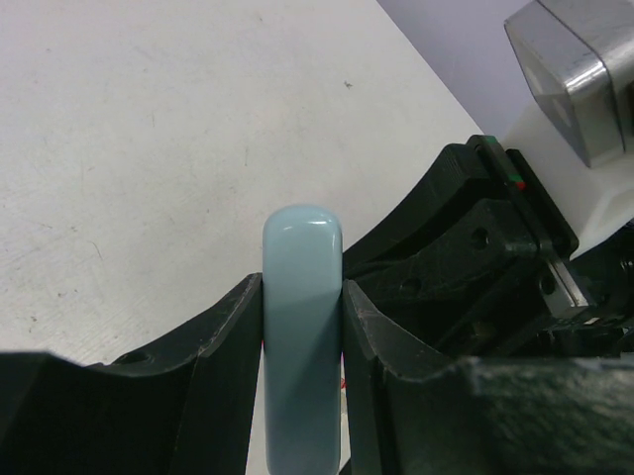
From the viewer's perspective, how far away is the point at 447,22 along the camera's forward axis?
0.610m

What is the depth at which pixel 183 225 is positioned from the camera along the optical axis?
36.7 cm

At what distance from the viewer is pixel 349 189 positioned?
1.536 feet

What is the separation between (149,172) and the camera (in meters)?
0.370

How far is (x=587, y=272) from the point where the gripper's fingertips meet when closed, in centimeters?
11.7

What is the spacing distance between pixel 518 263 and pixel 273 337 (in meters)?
0.085

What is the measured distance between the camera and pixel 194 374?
6.8 centimetres

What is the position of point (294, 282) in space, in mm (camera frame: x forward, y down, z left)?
(133, 14, 7)

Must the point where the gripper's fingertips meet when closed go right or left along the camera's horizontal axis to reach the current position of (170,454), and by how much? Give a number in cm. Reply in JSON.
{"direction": "left", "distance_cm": 1.9}

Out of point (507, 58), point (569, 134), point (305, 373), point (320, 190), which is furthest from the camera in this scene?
point (507, 58)

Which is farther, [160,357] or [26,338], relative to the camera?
[26,338]

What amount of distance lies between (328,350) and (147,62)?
400 millimetres

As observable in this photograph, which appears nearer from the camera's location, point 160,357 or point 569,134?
point 160,357

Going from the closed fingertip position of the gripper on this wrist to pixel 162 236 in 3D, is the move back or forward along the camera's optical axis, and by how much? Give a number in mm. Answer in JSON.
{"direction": "forward", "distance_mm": 206}

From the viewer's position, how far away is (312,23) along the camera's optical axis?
0.544m

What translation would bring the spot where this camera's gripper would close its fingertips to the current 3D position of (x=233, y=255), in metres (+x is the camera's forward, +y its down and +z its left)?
(0.229, -0.004, 0.074)

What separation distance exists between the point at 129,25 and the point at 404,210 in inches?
16.12

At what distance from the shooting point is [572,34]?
10.0 centimetres

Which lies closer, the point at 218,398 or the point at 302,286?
the point at 218,398

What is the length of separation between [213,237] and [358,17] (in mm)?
438

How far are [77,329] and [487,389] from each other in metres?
0.342

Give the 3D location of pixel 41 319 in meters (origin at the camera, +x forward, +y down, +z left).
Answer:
(0.295, 0.059, 0.210)

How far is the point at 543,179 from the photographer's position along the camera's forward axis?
138 mm

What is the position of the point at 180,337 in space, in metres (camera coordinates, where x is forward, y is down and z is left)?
(0.086, 0.021, 0.030)

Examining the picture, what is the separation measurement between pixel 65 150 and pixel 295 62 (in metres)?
0.295

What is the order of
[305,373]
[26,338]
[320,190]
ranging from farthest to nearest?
[320,190], [26,338], [305,373]

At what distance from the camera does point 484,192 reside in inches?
5.70
